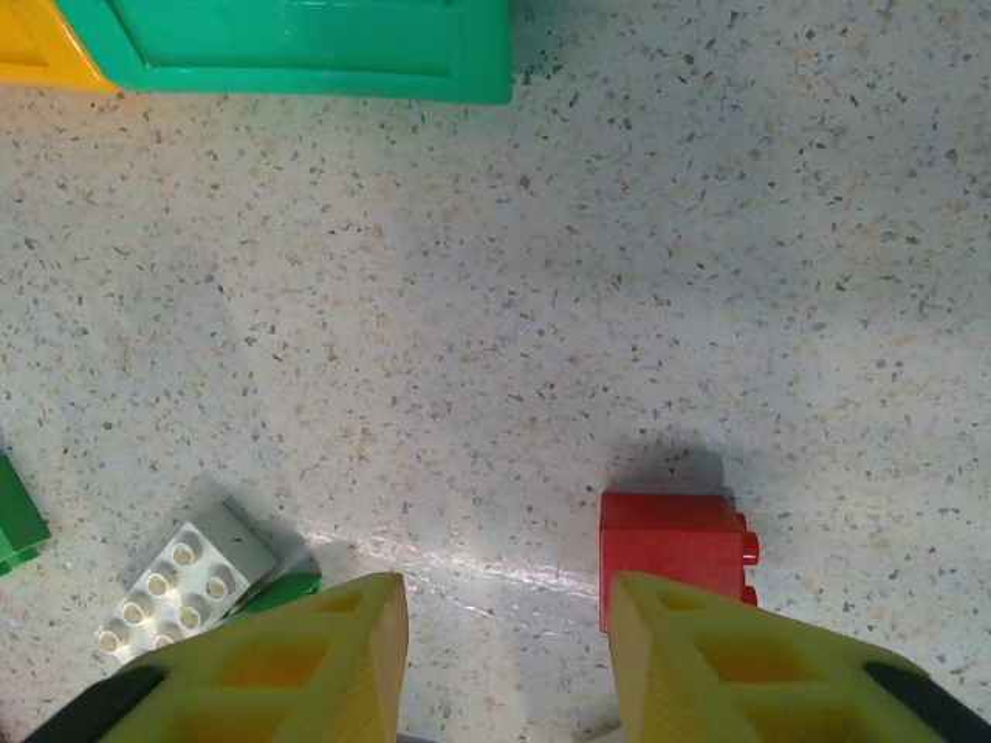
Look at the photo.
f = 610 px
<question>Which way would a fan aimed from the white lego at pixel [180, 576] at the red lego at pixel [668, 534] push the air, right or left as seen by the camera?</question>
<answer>right</answer>
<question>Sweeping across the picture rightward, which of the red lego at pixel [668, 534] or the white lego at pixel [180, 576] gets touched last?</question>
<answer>the red lego</answer>
